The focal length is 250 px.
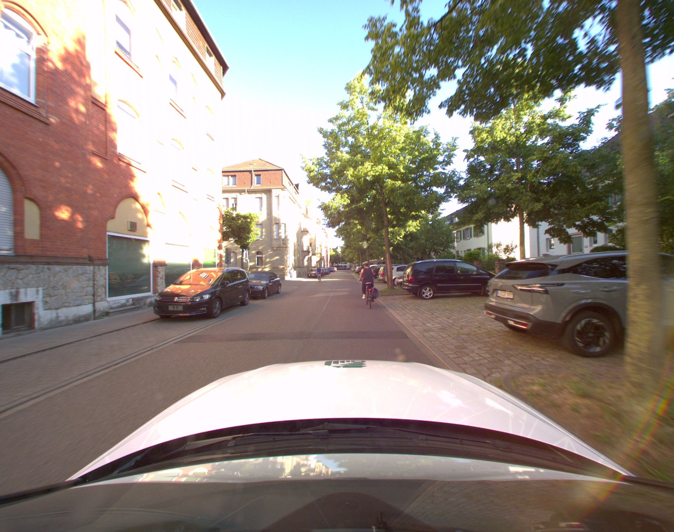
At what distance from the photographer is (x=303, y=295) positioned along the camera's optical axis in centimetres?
1464

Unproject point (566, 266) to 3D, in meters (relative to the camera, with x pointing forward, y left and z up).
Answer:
(4.22, -3.77, -0.03)

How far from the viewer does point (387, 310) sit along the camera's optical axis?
8904 mm

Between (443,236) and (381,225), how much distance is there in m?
9.42

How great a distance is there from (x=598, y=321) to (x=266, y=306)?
31.9 ft

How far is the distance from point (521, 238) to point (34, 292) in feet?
56.8

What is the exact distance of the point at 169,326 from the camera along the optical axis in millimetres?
6943

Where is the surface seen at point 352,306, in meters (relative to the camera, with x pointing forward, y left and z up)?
(9.95, -0.44, -1.62)

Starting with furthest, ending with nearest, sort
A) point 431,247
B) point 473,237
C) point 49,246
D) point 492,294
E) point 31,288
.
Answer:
point 473,237
point 431,247
point 49,246
point 31,288
point 492,294

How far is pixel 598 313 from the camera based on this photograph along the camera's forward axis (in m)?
4.12

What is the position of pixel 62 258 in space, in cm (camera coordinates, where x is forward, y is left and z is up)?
(687, 762, 17)

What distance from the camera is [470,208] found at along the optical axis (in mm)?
12479

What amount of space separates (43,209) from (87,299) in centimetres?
263

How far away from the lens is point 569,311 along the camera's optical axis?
3.94 meters

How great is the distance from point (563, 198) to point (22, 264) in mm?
18916

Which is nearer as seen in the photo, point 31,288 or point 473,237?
point 31,288

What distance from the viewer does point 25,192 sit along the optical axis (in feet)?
20.1

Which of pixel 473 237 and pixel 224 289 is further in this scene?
pixel 473 237

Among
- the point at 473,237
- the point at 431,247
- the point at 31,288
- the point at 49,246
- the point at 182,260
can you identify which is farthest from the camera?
the point at 182,260

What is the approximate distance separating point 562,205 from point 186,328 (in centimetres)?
1530

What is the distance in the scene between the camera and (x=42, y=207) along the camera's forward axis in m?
6.47

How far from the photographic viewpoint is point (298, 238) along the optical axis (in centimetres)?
4223

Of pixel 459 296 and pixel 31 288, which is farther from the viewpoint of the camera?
pixel 459 296
